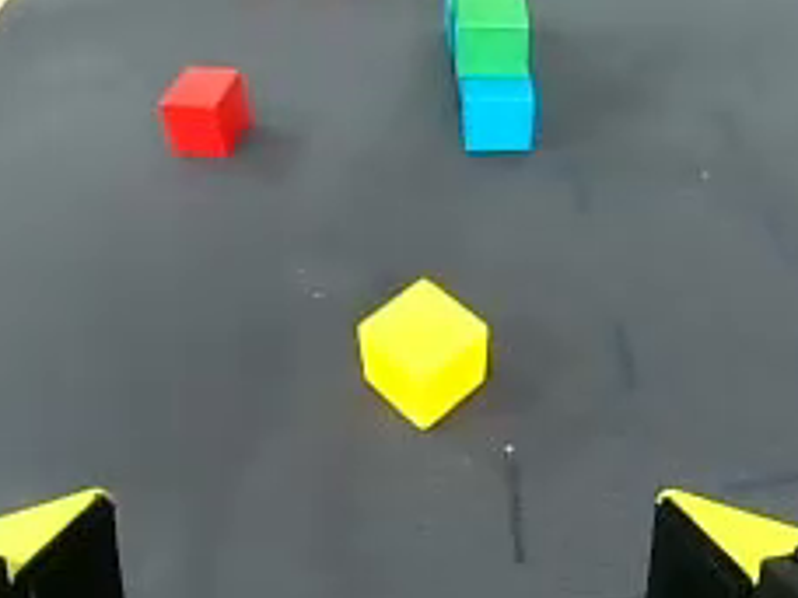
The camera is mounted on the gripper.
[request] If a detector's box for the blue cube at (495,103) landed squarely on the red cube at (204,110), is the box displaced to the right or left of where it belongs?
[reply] left
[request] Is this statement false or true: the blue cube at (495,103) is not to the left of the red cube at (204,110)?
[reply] true
